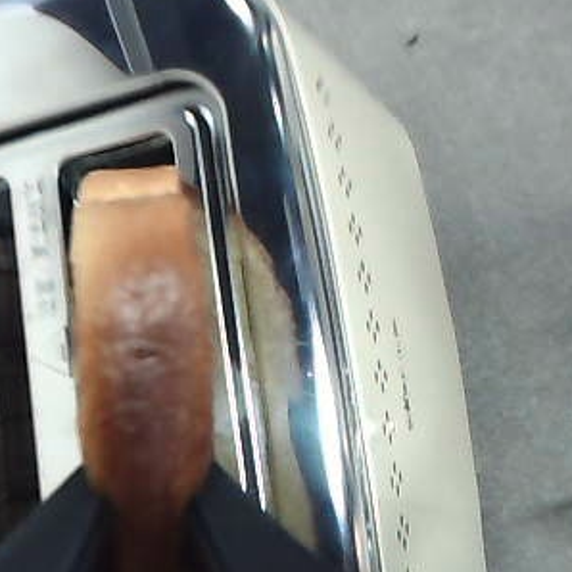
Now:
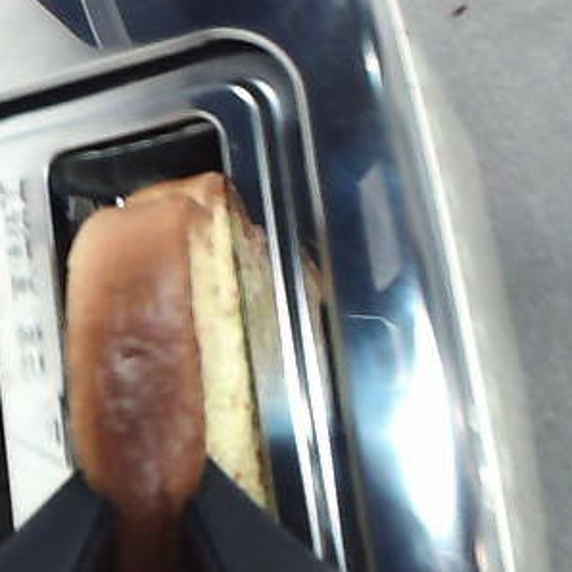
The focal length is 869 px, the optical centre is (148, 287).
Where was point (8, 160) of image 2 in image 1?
[30, 164]
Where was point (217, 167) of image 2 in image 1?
[176, 167]
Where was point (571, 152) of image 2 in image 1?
[501, 156]
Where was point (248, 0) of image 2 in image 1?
[192, 51]
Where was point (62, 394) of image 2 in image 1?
[69, 329]
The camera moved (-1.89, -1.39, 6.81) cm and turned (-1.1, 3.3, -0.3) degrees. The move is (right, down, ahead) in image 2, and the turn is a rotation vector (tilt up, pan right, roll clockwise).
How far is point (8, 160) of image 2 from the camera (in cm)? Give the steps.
Match in image 1: (30, 164)
Lens distortion: small
With the camera's turn undone = (30, 164) rotated by (1.1, -3.3, 0.3) degrees = (-21, 145)
Disparity in x = -21 - 8 = -29 px
Pixels from centre = -21 - 148 = -169 px
Depth = (focal length * move right - pixels from centre * move ahead) / disparity = (869 * (-1.89) - (-169) * 6.81) / (-29) = (-1642.41 - (-1150.89)) / (-29) = -491.52 / (-29) = 16.9 cm
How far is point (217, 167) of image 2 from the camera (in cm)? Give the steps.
Match in image 1: (176, 167)
Lens distortion: small
With the camera's turn undone = (176, 167) rotated by (1.1, -3.3, 0.3) degrees = (127, 150)
Disparity in x = 127 - 217 = -90 px
Pixels from centre = 127 - 148 = -21 px
Depth = (focal length * move right - pixels from centre * move ahead) / disparity = (869 * (-1.89) - (-21) * 6.81) / (-90) = (-1642.41 - (-143.01)) / (-90) = -1499.4 / (-90) = 16.7 cm
